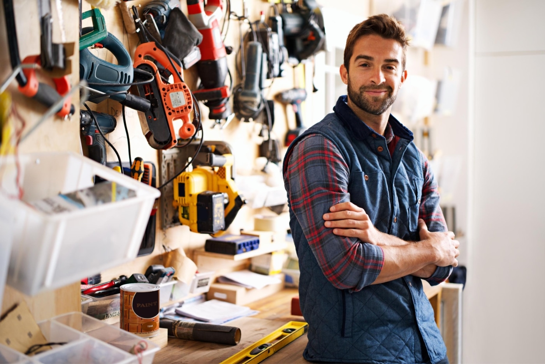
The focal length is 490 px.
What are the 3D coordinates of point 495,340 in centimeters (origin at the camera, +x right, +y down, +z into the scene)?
(189, 134, 414)

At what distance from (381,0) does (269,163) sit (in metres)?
1.92

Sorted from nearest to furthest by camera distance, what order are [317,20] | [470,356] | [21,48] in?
[21,48]
[317,20]
[470,356]

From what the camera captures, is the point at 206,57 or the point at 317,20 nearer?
the point at 206,57

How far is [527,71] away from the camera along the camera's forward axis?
4145mm

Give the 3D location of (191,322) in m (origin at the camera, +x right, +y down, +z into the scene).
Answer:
(-0.27, 0.47, 1.65)

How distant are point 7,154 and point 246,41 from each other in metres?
1.59

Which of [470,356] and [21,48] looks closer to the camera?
[21,48]

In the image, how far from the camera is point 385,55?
1.57 meters

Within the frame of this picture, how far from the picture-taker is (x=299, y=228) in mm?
1464

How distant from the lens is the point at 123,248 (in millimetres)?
859

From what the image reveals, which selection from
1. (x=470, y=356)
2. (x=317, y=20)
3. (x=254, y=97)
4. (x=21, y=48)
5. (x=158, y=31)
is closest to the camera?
(x=21, y=48)

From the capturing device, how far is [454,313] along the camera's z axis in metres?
2.25

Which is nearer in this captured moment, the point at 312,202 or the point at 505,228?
the point at 312,202

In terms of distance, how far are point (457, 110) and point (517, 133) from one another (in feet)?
1.76

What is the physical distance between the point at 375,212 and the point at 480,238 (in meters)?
3.28

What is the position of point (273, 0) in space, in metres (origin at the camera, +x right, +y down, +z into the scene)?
(0.00, -0.88, 2.37)

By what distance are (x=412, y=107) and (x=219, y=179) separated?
226 centimetres

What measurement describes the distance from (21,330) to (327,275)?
0.75 meters

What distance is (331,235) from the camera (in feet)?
4.31

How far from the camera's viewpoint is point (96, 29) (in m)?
1.31

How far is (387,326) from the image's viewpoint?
1418 mm

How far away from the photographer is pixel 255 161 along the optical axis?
91.5 inches
